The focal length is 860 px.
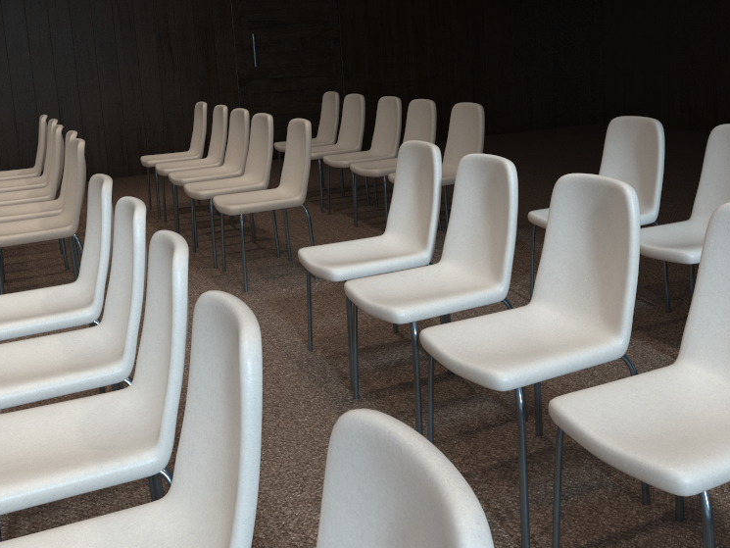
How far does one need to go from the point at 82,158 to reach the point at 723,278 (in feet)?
10.9

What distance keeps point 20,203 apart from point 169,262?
369 centimetres

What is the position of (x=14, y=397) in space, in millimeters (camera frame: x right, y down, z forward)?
(-918, 317, 2350)

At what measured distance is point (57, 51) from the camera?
29.2ft

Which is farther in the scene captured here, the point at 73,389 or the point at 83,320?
the point at 83,320

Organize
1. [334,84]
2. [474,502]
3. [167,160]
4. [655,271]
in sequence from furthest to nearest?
1. [334,84]
2. [167,160]
3. [655,271]
4. [474,502]

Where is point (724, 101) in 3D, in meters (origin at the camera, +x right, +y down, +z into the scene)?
(4.26, -2.03, 9.84)

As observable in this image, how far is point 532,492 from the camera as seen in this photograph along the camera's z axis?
2580mm

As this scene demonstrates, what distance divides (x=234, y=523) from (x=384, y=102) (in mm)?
5464

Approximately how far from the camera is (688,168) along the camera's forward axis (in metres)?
7.79

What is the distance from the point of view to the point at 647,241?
11.3 feet

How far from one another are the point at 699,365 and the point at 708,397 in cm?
13

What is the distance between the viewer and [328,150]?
704 cm

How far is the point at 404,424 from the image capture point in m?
1.00

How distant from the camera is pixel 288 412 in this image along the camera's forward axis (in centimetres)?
324

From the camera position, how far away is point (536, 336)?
2517 mm

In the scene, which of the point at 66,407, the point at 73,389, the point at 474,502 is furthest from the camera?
the point at 73,389

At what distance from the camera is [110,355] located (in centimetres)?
259

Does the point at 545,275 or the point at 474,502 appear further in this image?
the point at 545,275

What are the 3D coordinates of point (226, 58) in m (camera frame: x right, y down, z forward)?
(-1.57, -2.44, 9.60)

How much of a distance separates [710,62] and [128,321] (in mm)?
9261

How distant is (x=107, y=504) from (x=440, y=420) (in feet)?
3.66
